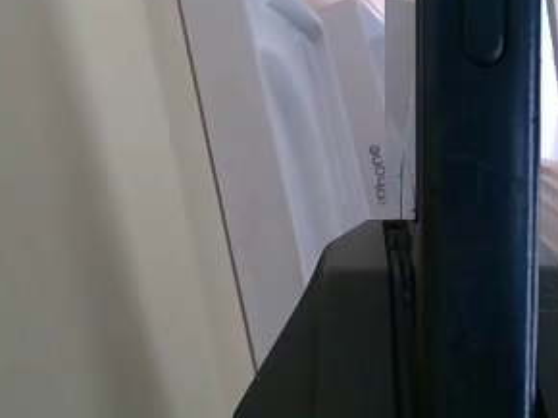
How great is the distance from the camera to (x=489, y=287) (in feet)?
0.190

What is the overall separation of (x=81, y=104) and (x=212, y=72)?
0.075m

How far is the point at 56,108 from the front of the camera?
0.592 ft

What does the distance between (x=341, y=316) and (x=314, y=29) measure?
0.312 meters

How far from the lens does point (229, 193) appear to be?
0.818 feet

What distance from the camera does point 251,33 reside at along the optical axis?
0.257m

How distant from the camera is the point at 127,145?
20.5 cm

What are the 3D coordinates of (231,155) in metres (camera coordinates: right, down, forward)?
(-0.015, -0.018, 0.253)

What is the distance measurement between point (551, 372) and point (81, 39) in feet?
0.530

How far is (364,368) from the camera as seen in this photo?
0.222 feet

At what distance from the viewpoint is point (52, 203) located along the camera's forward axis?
17.0 cm

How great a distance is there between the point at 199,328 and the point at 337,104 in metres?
0.191

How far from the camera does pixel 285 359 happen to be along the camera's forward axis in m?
0.071

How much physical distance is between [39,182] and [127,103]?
0.050 meters

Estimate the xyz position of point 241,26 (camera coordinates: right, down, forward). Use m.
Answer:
(-0.012, -0.062, 0.257)

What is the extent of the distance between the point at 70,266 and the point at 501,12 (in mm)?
131

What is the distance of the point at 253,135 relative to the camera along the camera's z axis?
0.830ft

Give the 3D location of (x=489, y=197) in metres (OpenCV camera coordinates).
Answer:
(0.016, -0.001, 0.058)
